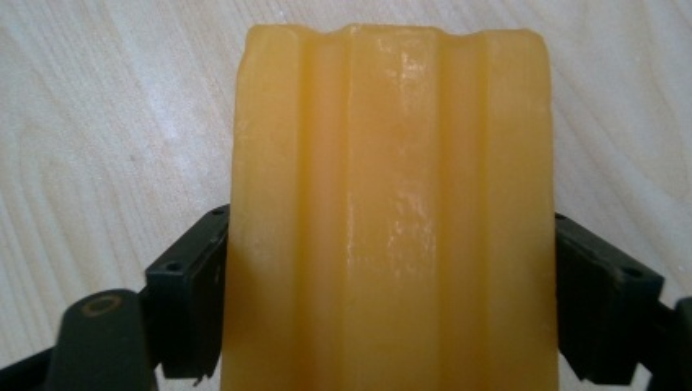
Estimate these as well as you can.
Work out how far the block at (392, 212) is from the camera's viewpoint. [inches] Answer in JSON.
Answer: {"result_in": 2.9}
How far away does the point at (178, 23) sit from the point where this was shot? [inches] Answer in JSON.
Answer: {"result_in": 4.4}
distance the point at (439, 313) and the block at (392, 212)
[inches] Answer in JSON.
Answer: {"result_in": 0.9}
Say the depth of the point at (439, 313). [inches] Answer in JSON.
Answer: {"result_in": 2.9}
